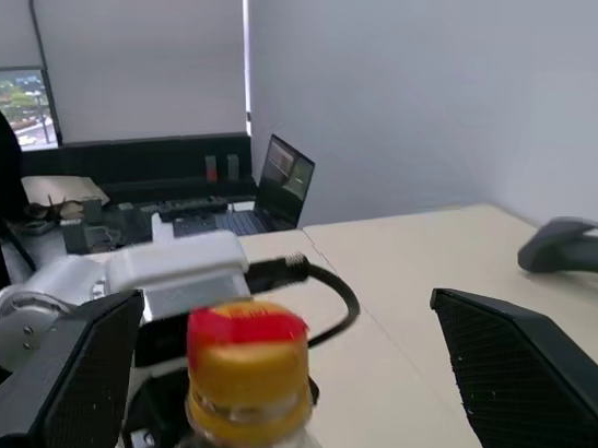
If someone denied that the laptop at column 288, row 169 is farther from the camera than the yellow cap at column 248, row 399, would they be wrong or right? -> wrong
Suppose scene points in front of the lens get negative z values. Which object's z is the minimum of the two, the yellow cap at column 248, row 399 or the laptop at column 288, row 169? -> the laptop
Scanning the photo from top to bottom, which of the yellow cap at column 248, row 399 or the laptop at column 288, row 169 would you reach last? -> the yellow cap
